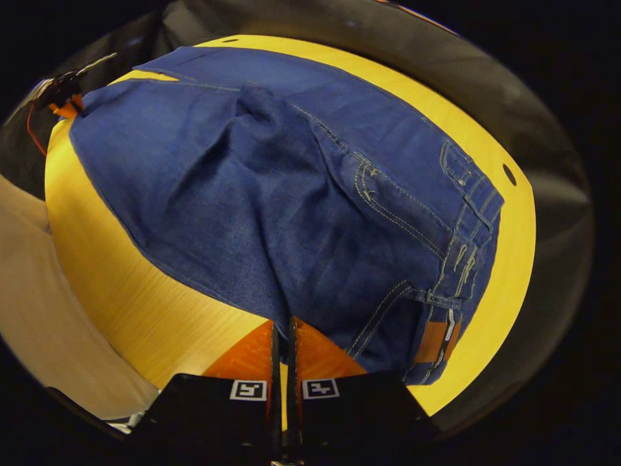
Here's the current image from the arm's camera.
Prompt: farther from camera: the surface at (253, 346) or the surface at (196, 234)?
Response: The surface at (196, 234)

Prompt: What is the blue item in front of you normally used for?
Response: Wearing on the legs

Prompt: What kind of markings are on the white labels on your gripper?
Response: Black and white square marker patterns

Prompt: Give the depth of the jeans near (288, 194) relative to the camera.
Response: Approximately 5.8 inches

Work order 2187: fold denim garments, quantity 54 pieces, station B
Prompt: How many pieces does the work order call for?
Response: The work order calls for 54 pieces.

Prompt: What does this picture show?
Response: A pair of blue jeans lies on a yellow wooden table, with a gripper's black and orange fingers at the bottom edge and another device at the far left.

